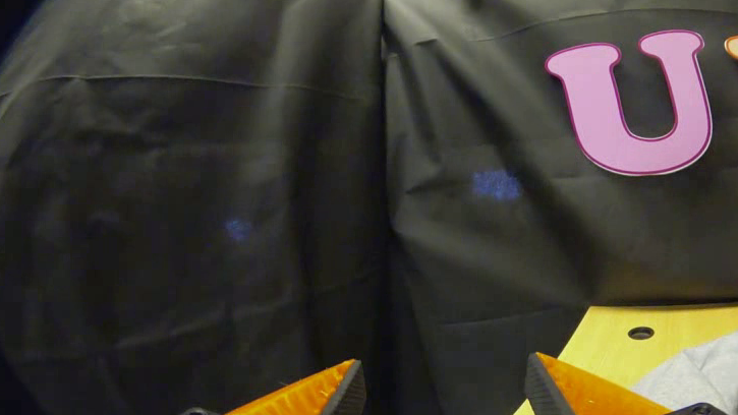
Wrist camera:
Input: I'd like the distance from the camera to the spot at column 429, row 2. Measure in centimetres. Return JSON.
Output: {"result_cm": 68.9}
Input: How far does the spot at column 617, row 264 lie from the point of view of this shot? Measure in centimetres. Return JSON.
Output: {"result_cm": 51.0}
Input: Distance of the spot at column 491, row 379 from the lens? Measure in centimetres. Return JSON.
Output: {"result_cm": 65.9}
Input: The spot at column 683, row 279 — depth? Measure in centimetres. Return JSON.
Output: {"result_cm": 40.7}
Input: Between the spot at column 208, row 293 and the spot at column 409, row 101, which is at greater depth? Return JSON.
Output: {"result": "spot at column 409, row 101"}
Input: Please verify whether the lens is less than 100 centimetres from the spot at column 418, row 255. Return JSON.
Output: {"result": true}
